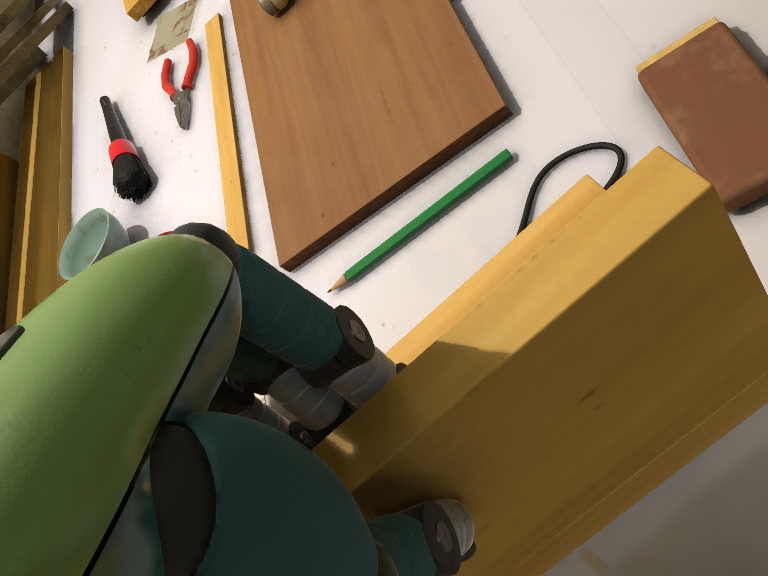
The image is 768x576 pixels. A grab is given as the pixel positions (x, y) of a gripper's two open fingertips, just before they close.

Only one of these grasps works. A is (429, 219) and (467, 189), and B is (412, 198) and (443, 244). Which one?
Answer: B

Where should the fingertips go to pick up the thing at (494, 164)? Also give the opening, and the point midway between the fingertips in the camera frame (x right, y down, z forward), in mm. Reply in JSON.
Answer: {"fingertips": [[411, 212], [425, 242]], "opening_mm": 30, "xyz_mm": [23, -40, 458]}

